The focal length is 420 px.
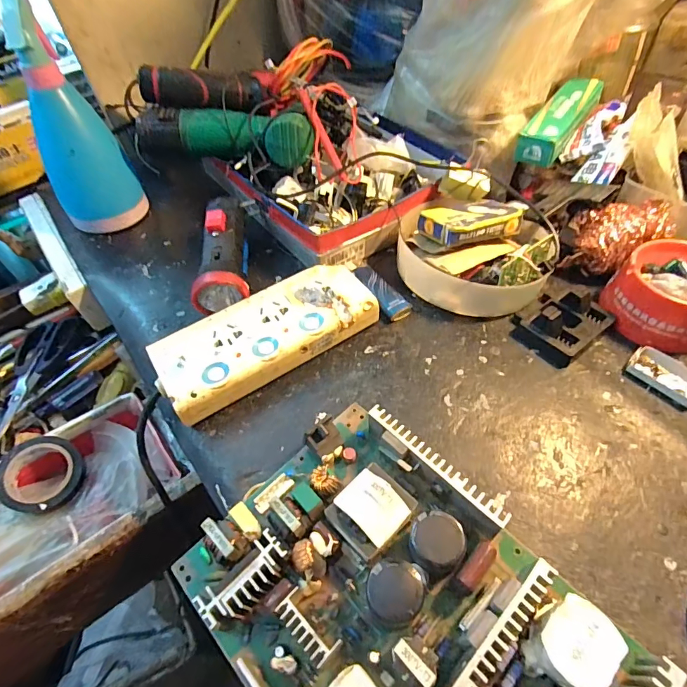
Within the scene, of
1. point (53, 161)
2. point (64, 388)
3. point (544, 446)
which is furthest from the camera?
point (64, 388)

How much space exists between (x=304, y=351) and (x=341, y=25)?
466 millimetres

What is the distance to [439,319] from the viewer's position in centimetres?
36.5

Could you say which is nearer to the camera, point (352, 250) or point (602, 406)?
point (602, 406)

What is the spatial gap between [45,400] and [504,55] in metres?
0.57

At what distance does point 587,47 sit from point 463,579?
0.51m

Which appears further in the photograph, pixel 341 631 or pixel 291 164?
pixel 291 164

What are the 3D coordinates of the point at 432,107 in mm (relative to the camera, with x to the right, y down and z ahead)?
(91, -242, 430)

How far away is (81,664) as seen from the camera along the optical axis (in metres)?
0.73

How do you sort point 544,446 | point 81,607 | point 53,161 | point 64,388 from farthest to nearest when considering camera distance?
point 64,388 → point 53,161 → point 81,607 → point 544,446

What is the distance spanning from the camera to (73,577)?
1.045ft

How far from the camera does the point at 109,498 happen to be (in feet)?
1.20

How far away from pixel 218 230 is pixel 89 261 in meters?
0.15

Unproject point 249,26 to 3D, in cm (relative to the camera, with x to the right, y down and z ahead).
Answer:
(-13.3, -45.1, 59.7)

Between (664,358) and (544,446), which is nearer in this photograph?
(544,446)

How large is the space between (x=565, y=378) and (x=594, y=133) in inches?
9.57

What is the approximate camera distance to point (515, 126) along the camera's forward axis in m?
0.42

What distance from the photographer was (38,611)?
1.050 feet

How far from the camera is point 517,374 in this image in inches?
12.76

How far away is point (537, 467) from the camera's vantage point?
27.8 centimetres

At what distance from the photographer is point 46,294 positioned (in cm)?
45.2

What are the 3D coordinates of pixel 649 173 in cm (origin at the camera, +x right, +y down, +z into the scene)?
(27.2, -15.1, 37.3)

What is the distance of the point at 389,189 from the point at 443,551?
331 millimetres
